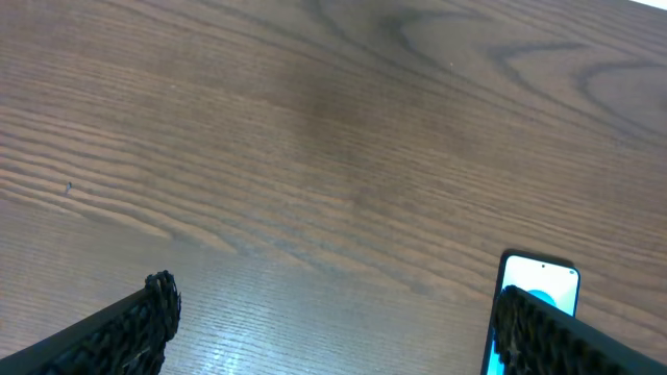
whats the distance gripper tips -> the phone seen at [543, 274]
30.1 centimeters
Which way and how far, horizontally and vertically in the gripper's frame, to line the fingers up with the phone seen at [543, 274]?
19.7 centimeters to the right / 14.1 centimeters down
